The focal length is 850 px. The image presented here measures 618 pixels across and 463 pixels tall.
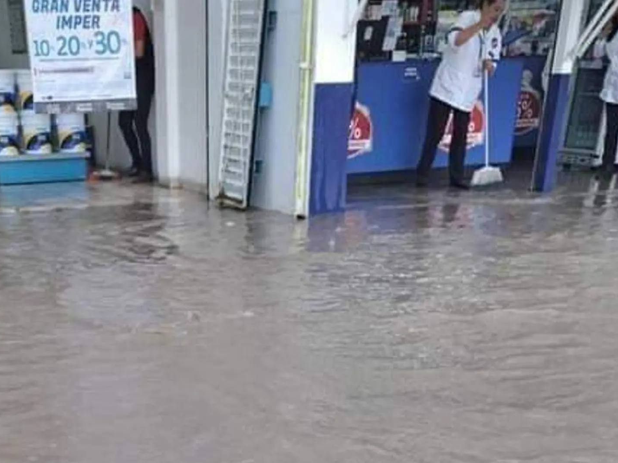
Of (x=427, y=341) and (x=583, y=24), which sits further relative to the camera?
(x=583, y=24)

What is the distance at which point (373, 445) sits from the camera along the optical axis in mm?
2796

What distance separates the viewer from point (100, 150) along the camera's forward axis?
26.2 ft

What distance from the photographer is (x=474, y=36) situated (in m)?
6.91

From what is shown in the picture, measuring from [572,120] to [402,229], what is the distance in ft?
12.9

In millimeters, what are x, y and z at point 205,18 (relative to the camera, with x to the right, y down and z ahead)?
(-779, -1603, 6380)

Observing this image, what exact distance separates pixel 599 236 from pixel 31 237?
12.1 feet

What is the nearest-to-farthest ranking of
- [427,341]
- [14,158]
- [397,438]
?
[397,438] → [427,341] → [14,158]

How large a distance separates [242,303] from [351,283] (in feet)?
2.20

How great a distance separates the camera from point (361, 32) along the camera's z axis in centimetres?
732

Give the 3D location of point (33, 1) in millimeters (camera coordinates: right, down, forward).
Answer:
(-2087, -1739, 6407)

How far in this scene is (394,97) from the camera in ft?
23.8

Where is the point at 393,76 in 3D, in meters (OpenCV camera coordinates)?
(0.72, -1.32, 7.19)

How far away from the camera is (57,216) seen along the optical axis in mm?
5865

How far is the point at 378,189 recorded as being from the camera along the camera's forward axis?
734 cm

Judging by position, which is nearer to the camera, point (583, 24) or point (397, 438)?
point (397, 438)

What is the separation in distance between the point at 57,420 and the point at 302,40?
135 inches

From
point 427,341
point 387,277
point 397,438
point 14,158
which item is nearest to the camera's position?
point 397,438

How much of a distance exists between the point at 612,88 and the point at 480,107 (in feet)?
4.57

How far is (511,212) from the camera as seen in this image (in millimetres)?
6396

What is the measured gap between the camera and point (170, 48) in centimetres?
674

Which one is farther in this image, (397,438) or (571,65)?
(571,65)

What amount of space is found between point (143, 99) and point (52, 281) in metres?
3.05
